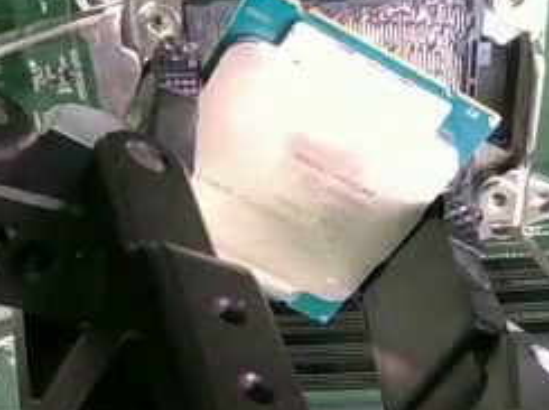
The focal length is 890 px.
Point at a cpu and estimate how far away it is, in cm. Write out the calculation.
Pixel: (328, 151)
Endpoints: (198, 98), (416, 222)
Span in the image = √((416 − 198)² + (222 − 98)²) = 251 px
True span ≈ 4.3 cm
Distance = focal length × true span ÷ span in the image = 890 × 4.3 ÷ 251 = 15.2 cm
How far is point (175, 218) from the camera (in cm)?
10.1
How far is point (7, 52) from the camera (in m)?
0.186
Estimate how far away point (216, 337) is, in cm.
8.1
